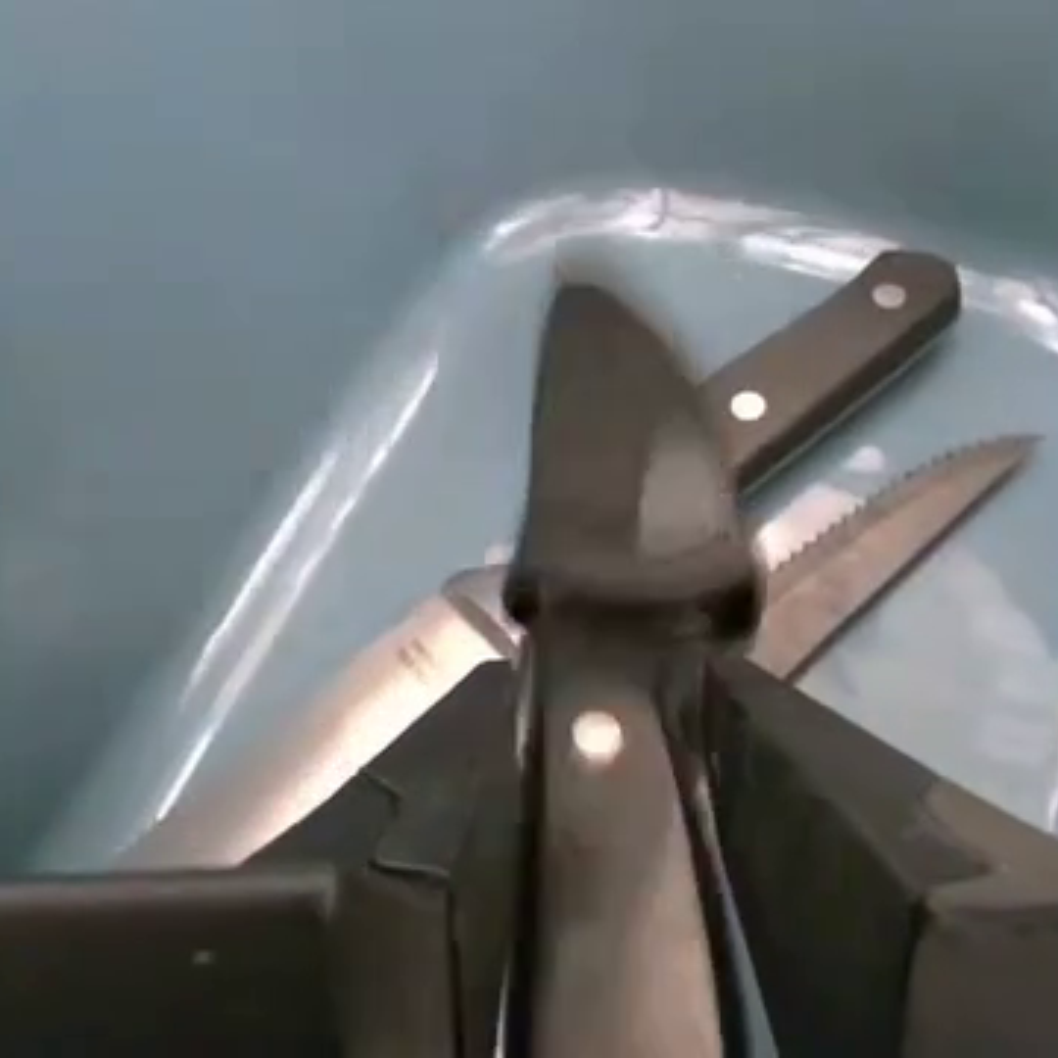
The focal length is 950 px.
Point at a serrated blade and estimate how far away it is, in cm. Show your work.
Position in the image: (915, 501)
Endpoints: (857, 507), (913, 567)
Apparent size = sqrt((913 - 857)^2 + (567 - 507)^2) = 82 px
True size ≈ 1.4 cm
Depth = focal length * true size / apparent size = 950 * 1.4 / 82 = 16.2 cm
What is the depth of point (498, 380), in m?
0.203
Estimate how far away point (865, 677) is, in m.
0.159
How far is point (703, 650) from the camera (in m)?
0.102
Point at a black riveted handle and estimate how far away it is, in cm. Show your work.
Position in the image: (853, 327)
Endpoints: (799, 316), (866, 405)
Apparent size = sqrt((866 - 799)^2 + (405 - 316)^2) = 111 px
True size ≈ 2.1 cm
Depth = focal length * true size / apparent size = 950 * 2.1 / 111 = 18.0 cm
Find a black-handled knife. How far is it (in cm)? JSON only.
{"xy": [606, 474], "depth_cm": 11.7}
